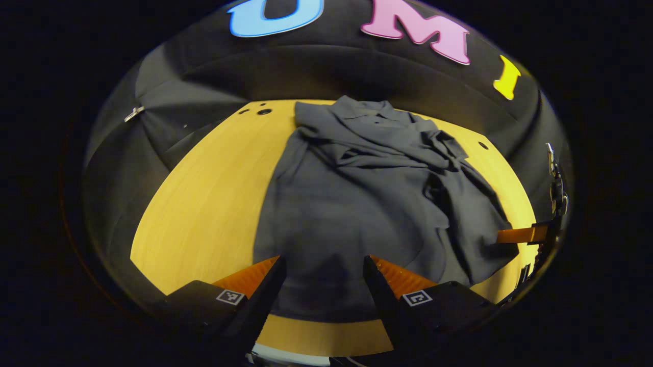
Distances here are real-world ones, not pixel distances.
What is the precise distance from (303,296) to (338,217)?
0.119 metres

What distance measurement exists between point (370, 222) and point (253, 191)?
0.599ft

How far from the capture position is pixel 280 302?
12.9 cm

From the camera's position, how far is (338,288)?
5.64 inches

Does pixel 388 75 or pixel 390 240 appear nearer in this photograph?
pixel 390 240

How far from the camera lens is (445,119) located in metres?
0.472

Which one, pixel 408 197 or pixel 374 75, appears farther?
pixel 374 75

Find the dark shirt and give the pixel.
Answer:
(357, 214)

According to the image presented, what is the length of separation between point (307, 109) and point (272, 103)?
28.4 cm

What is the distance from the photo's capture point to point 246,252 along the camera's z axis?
174mm

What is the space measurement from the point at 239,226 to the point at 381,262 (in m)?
0.185

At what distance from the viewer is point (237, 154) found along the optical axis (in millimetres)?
310

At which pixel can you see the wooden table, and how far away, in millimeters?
(204, 204), 220 millimeters

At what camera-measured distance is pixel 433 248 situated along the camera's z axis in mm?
164

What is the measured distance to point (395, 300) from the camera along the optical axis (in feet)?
0.213

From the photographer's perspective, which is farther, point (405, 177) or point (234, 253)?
point (405, 177)

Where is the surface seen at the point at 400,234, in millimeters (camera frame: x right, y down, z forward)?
(93, 67, 184)

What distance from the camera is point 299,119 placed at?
12.86 inches

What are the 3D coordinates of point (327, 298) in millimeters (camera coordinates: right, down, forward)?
(1, 132, 135)
